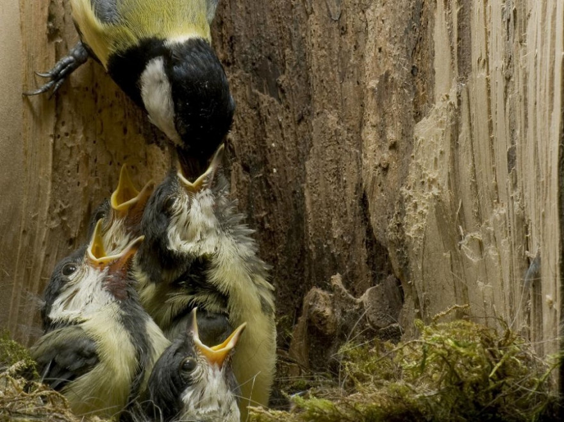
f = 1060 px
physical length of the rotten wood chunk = 27 mm
